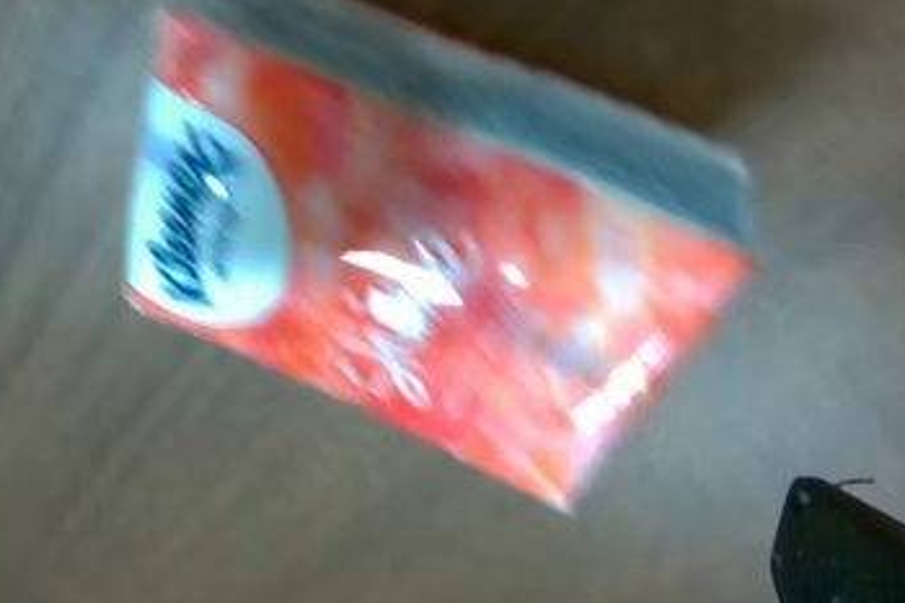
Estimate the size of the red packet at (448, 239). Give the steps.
Actual size ≈ 7.1 cm
Edges: (148, 100), (686, 349)
Apparent size = √((686 − 148)² + (349 − 100)²) = 593 px
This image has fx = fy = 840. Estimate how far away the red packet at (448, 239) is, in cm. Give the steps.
Distance from the camera = focal length × actual size / apparent size = 840 × 7.1 / 593 = 10.1 cm
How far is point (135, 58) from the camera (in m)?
0.14
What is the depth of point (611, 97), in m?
0.12
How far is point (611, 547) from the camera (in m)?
0.17
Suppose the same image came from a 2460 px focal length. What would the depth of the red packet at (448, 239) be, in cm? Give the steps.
Distance from the camera = focal length × actual size / apparent size = 2460 × 7.1 / 593 = 29.5 cm
